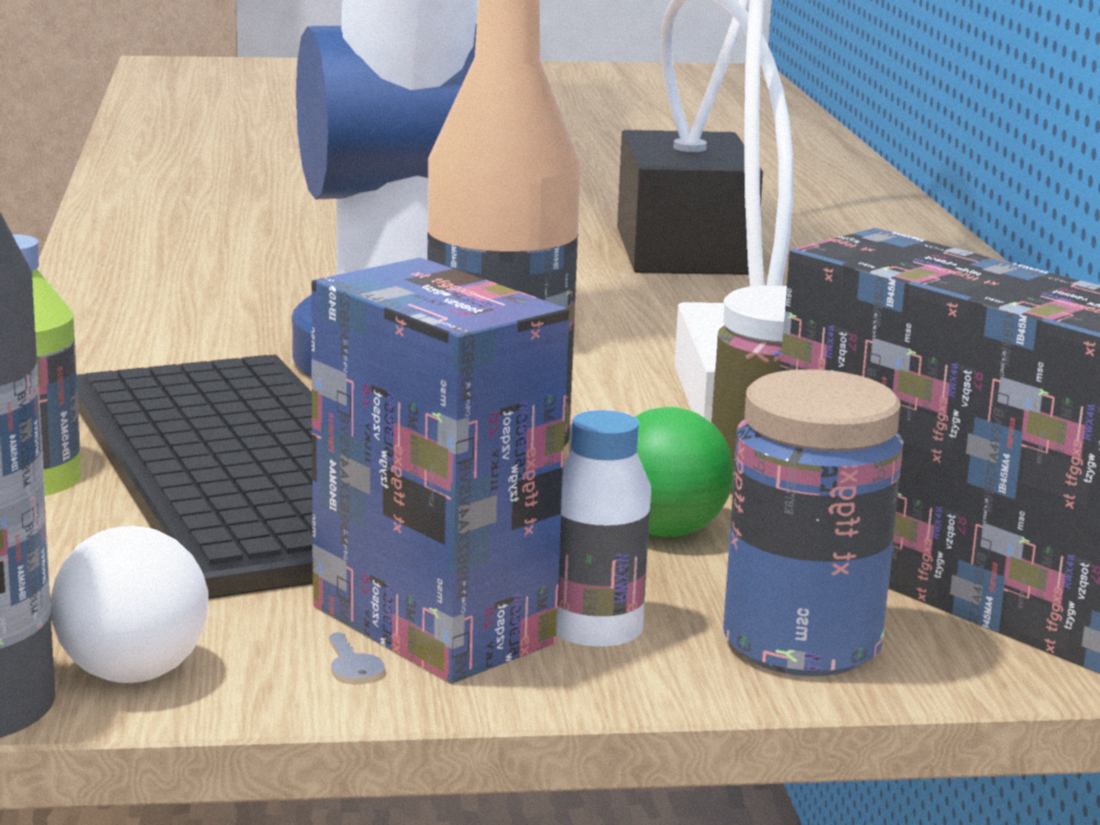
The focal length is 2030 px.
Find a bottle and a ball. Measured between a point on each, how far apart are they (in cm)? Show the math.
Bottle: pixel (603, 532), depth ≈ 90.5 cm
Ball: pixel (129, 604), depth ≈ 84.0 cm
Difference across the image ≈ 20.0 cm
Depth difference = 90.5 − 84.0 = 6.5 cm
Straight-line distance = √(difference across the image² + depth difference²) = √(20.0² + 6.5²) = 21.0 cm
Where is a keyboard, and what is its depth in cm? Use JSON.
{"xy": [214, 462], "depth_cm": 107.3}
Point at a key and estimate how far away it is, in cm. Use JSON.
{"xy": [354, 663], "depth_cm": 89.4}
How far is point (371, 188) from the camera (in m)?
1.212
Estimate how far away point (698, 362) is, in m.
1.195
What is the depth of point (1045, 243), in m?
1.487
